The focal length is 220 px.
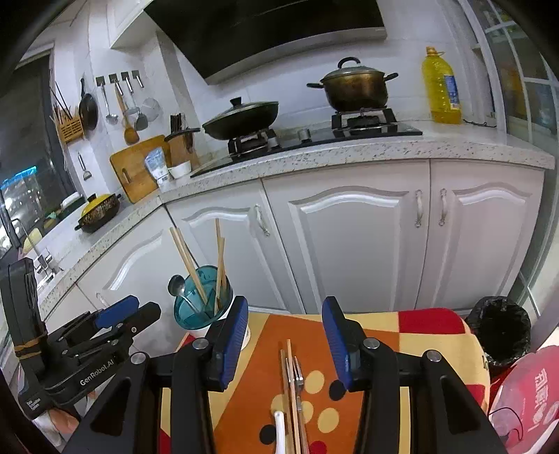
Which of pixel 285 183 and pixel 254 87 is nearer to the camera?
pixel 285 183

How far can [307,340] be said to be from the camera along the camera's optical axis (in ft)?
1.191

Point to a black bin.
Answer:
(499, 324)

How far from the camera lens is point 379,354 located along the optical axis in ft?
0.237

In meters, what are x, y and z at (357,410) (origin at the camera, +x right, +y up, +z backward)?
(0.109, -0.234, -0.230)

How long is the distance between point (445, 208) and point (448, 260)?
0.185 m

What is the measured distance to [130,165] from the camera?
80.4 cm

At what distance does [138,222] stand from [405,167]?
2.736ft

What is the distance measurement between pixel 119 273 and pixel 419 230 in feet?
3.055

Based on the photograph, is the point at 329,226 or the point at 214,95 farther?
the point at 214,95

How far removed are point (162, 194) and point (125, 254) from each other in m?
0.257

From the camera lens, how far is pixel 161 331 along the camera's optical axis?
2.327 ft

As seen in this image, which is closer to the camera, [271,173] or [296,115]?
[271,173]

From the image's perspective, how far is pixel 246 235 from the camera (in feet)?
2.335

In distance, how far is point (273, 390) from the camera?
29.6 cm

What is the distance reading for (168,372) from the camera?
0.068 meters

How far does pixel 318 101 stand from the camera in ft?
2.751

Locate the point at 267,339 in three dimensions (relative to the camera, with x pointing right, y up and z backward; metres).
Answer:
(-0.028, -0.177, -0.388)
